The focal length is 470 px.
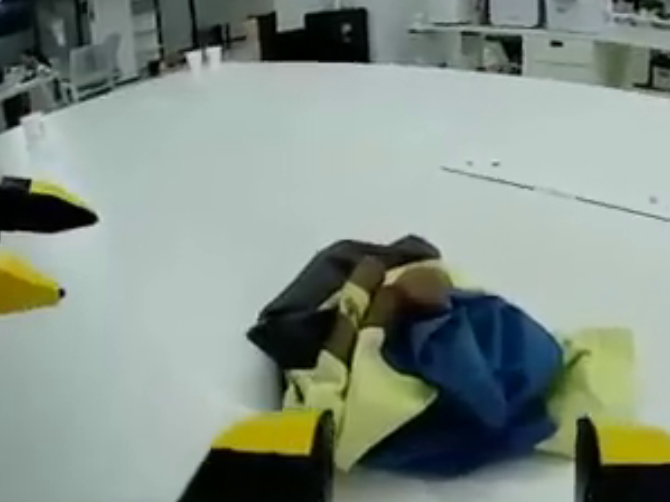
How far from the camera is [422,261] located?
12.15 inches

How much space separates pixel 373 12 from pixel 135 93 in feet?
5.32

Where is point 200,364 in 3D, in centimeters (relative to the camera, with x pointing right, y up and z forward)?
(-9.7, -8.0, 31.8)

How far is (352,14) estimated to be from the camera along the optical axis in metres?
2.49

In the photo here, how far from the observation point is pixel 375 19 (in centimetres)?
254.7

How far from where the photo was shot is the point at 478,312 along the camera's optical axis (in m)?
0.24

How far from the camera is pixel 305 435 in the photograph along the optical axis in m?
0.10

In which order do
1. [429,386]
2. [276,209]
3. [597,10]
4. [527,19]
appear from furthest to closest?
[527,19] → [597,10] → [276,209] → [429,386]

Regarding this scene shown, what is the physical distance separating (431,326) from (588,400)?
9.0 cm

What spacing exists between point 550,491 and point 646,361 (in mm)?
117

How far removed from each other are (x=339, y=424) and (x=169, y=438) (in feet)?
0.40

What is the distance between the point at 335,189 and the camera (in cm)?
55.2

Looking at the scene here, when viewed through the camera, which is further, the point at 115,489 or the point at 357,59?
the point at 357,59

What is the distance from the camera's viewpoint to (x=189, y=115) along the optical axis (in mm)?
1017

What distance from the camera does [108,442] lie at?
26.0 cm

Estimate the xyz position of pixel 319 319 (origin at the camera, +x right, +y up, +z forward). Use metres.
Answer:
(-0.009, -0.038, 0.260)

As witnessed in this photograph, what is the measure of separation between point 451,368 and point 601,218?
0.30 meters

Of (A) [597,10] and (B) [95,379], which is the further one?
(A) [597,10]

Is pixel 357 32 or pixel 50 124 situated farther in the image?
pixel 357 32

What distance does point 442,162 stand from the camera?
58.3 cm

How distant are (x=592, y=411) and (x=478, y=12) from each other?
2660 millimetres

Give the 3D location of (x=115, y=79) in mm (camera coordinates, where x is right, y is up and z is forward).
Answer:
(-2495, 1736, 4532)

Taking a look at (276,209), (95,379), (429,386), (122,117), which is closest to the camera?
(429,386)
